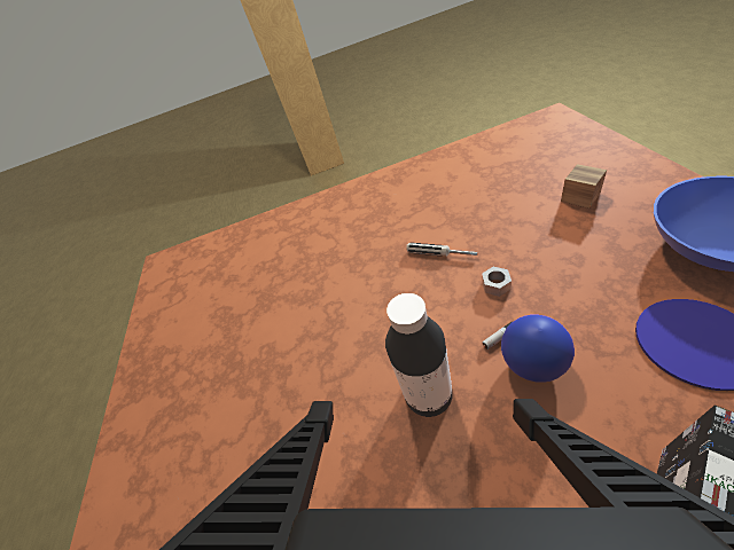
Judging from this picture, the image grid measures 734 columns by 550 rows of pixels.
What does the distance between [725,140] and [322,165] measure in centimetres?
202.7

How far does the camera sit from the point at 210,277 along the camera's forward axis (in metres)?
0.613

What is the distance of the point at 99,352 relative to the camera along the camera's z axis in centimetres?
168.1

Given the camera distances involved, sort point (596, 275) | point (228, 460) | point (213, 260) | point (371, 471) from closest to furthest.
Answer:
point (371, 471), point (228, 460), point (596, 275), point (213, 260)

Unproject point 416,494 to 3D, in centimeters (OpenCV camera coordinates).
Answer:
(4.6, 20.3, 33.0)

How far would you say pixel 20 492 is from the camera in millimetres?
1293

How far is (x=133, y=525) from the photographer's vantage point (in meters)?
0.371

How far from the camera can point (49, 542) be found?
3.767 feet

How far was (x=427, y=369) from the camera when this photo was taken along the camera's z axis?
0.299 metres

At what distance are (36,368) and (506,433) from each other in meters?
2.211

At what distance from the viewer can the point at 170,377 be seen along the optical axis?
0.489 m

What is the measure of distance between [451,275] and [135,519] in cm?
45.5

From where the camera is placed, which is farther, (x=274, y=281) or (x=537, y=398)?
(x=274, y=281)

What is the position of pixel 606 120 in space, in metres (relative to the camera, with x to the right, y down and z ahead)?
(1.305, -0.842, 1.952)

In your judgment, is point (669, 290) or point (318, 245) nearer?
point (669, 290)

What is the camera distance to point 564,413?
0.346m

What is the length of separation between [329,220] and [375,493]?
0.436 metres
